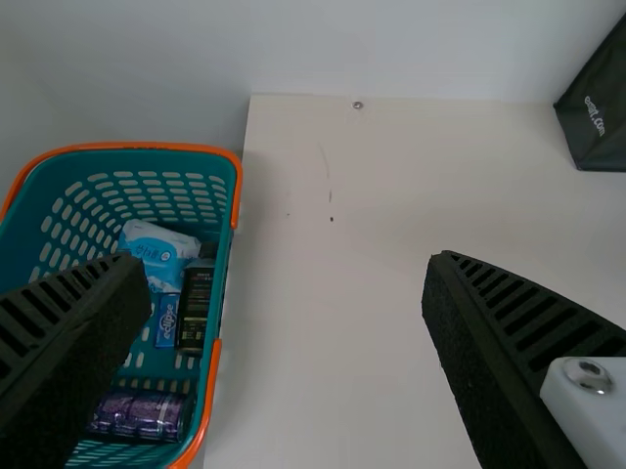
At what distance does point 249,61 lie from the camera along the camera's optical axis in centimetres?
54.9

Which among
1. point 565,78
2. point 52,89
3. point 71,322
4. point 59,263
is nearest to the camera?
point 71,322

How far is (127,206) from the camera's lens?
1.943 ft

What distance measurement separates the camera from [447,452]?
0.380m

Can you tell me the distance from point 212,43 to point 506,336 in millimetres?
558

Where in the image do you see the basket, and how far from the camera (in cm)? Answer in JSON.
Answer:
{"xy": [220, 282], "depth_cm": 40.0}

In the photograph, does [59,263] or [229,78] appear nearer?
[59,263]

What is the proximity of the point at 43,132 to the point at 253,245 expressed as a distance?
43.6cm

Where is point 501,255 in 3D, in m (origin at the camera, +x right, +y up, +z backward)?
(0.237, -0.034, -0.479)

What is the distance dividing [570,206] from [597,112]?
13.5 centimetres

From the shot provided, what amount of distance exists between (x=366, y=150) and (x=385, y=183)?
60 millimetres

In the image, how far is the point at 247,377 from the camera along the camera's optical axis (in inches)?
16.15

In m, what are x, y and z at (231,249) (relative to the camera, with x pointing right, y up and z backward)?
(-0.102, -0.026, -0.478)

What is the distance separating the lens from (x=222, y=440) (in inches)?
15.07

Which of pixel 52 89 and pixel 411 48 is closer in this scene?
pixel 411 48

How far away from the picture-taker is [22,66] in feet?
1.849

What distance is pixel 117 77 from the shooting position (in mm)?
585

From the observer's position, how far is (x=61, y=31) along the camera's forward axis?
1.707 feet
